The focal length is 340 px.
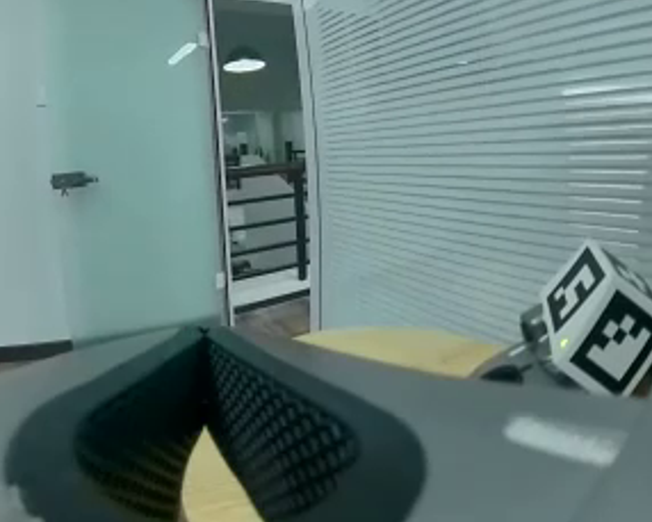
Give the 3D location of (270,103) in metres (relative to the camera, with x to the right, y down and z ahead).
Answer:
(-0.320, -1.016, 2.087)

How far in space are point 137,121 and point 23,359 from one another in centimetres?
143.1

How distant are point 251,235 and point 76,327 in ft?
4.27

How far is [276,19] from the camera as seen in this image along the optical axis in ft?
6.44

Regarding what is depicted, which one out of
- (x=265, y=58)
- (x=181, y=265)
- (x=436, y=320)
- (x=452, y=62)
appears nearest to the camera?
(x=452, y=62)

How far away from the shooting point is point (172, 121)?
58.84 inches

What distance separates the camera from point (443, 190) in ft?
2.56

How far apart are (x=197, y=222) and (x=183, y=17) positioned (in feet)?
3.71

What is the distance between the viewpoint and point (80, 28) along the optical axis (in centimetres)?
107.2

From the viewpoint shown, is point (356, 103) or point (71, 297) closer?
point (356, 103)

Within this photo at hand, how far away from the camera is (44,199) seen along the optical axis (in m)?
1.24

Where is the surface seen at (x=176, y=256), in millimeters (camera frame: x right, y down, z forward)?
(-766, 4, 1722)

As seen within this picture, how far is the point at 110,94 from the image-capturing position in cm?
126.6

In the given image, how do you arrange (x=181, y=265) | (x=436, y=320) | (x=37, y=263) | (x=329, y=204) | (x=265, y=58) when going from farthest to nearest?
(x=265, y=58) > (x=181, y=265) > (x=37, y=263) > (x=329, y=204) > (x=436, y=320)

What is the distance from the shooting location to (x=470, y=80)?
2.138ft

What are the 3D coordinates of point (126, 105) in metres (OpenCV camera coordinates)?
(-0.932, -0.723, 1.332)

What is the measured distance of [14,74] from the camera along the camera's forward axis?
0.97 meters

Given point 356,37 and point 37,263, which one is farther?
point 37,263

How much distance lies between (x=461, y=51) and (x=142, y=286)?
5.548ft

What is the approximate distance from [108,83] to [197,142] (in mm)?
561

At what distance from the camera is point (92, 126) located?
4.139ft

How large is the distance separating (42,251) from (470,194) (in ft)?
5.71

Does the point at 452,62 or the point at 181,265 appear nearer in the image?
the point at 452,62
